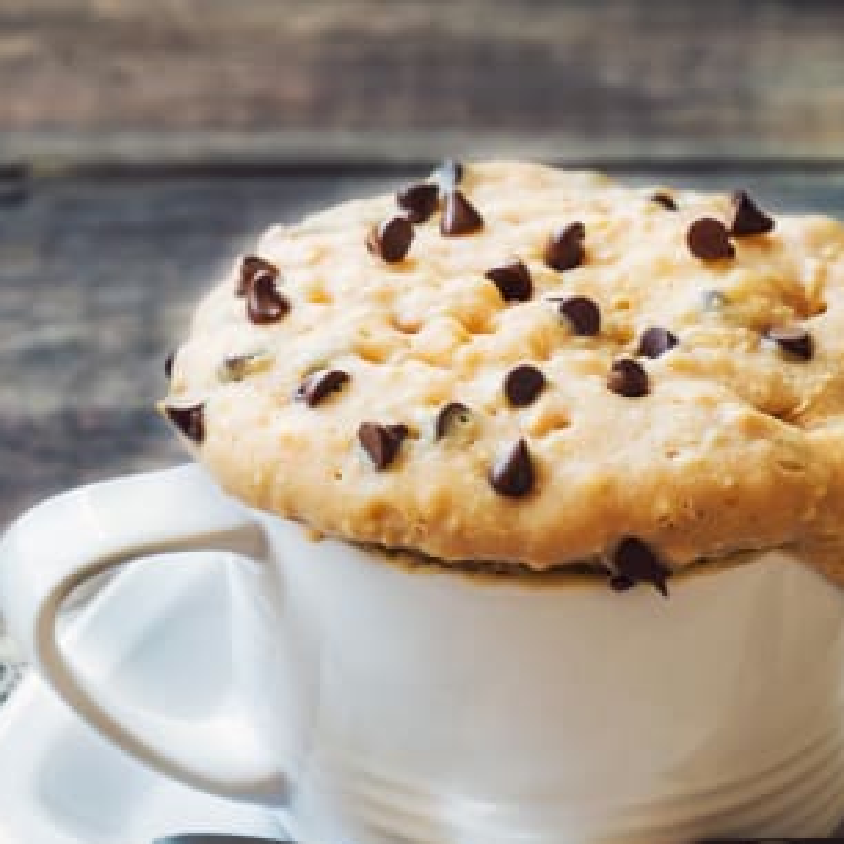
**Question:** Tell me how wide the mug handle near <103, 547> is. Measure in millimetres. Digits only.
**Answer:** 34

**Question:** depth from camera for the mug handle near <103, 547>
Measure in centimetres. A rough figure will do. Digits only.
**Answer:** 45

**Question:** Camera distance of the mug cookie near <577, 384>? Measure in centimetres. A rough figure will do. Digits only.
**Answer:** 45

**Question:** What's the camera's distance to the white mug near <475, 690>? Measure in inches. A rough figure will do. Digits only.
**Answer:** 17

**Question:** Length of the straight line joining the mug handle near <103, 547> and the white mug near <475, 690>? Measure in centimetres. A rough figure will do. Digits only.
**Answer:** 5

